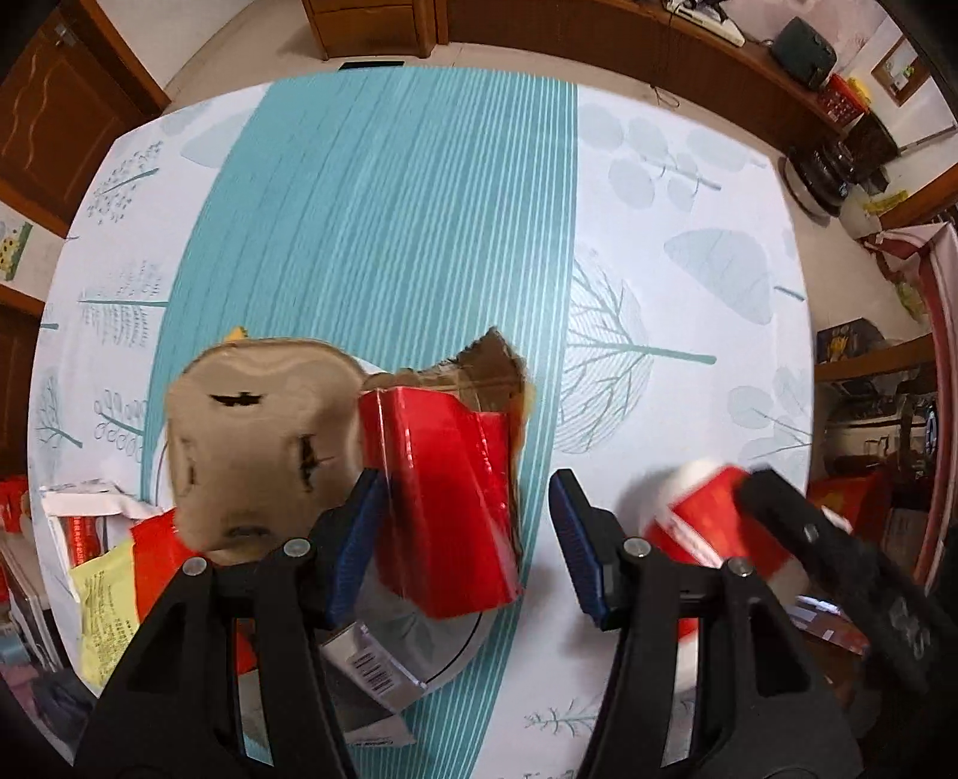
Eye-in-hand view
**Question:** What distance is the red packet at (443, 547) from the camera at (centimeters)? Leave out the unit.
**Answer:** 10.3

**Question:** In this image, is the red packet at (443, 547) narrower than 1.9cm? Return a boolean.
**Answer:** false

